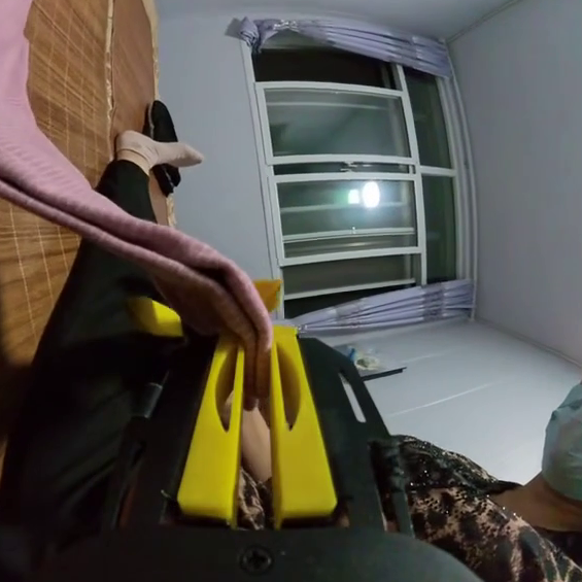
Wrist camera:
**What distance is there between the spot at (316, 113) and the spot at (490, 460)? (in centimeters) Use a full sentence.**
In the real scene, the spot at (316, 113) and the spot at (490, 460) are separated by 276.4cm, point to point.

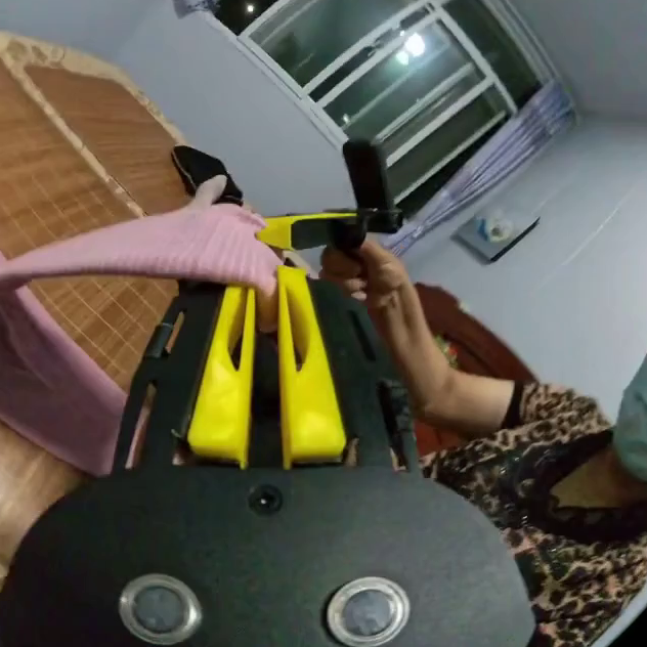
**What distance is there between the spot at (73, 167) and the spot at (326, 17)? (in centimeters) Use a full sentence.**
In the real scene, the spot at (73, 167) and the spot at (326, 17) are separated by 226.9cm, point to point.

